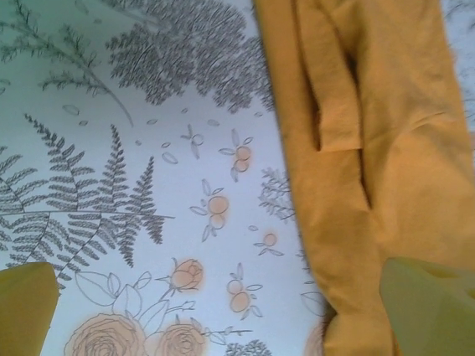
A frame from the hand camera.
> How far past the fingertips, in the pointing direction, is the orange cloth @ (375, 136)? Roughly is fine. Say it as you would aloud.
fourteen centimetres
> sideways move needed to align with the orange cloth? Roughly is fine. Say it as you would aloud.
right by eleven centimetres
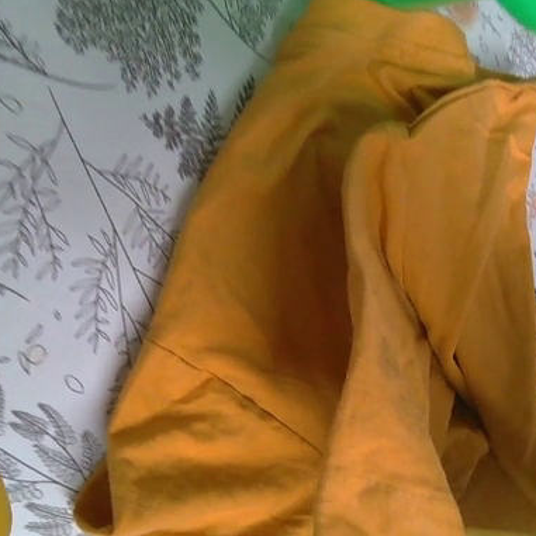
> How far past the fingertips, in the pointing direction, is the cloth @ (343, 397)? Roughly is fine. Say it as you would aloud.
six centimetres
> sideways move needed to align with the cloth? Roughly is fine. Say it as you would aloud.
right by two centimetres
